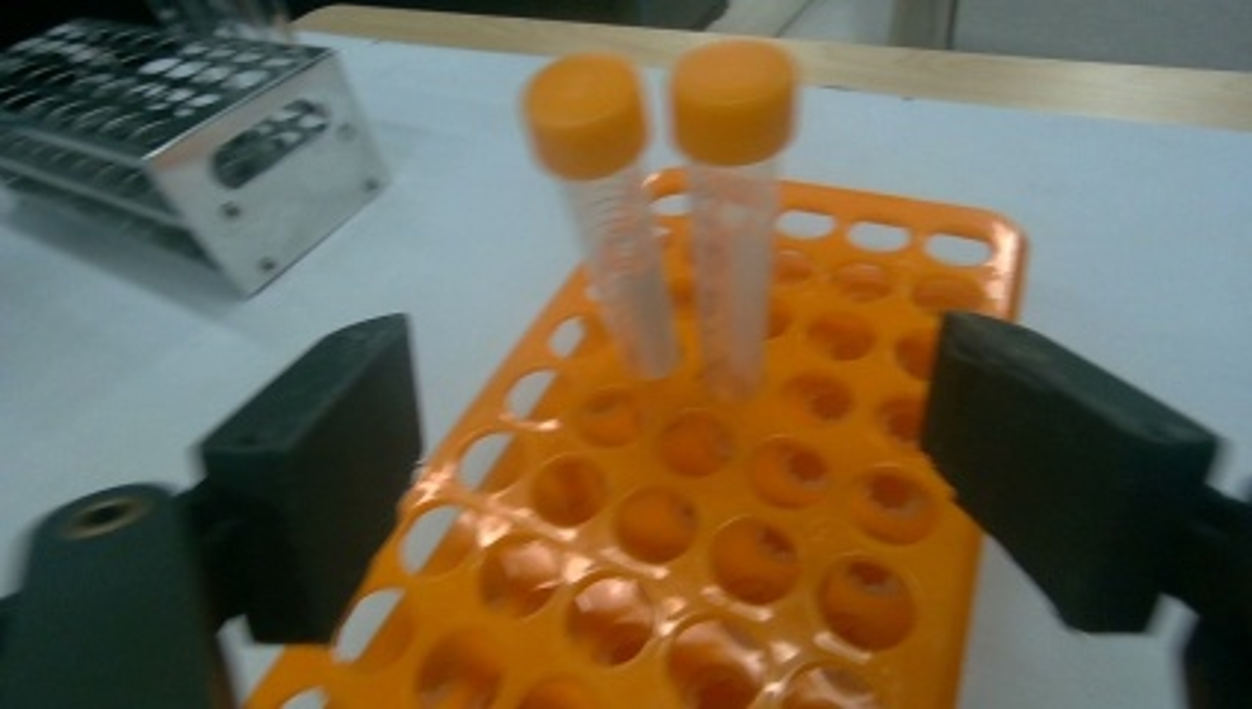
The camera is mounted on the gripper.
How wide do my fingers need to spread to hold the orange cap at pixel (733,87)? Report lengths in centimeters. 1.8 cm
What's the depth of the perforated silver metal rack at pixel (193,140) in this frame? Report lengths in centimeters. 26.1 cm
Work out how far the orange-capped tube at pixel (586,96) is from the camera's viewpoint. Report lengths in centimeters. 10.4 cm
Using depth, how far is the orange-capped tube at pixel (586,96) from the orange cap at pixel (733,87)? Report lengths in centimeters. 2.4 cm
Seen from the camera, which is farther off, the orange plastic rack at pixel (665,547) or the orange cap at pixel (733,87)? the orange plastic rack
